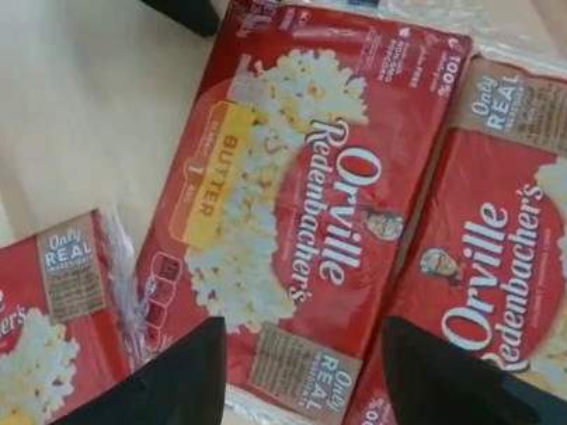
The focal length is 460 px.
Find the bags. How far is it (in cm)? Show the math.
Position in the image: (284, 211)
Edges: (176, 155), (405, 233)
Apparent size = √((405 − 176)² + (233 − 155)²) = 242 px
Actual size ≈ 10.3 cm
Distance from the camera = focal length × actual size / apparent size = 460 × 10.3 / 242 = 19.6 cm
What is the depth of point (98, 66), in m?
0.22
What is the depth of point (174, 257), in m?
0.20
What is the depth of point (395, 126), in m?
0.18
